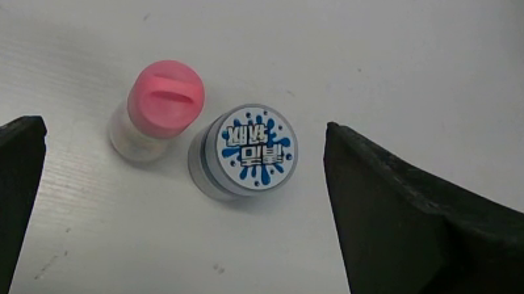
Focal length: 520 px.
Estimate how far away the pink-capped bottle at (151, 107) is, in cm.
29.6
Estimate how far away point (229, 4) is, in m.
0.46
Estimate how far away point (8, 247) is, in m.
0.12
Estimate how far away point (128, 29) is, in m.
0.43
